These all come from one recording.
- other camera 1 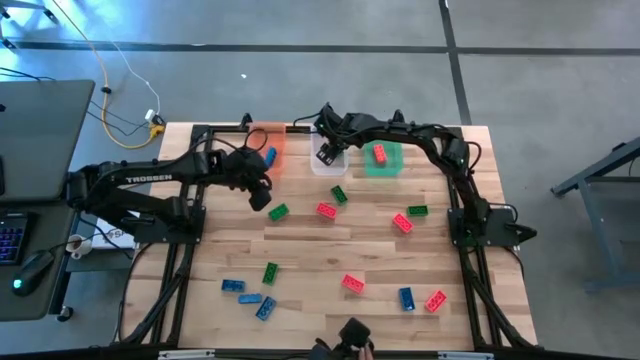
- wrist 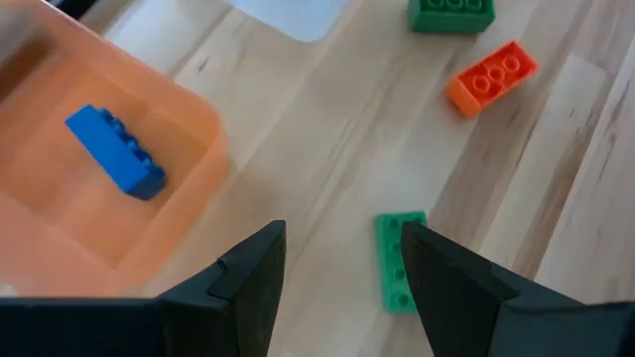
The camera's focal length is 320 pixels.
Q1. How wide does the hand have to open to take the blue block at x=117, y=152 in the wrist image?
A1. 2.7 cm.

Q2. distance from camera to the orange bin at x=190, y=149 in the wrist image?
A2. 23.7 cm.

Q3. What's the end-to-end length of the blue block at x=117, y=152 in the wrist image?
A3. 7.1 cm.

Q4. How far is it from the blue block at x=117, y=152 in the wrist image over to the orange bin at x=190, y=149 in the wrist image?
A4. 4.8 cm.

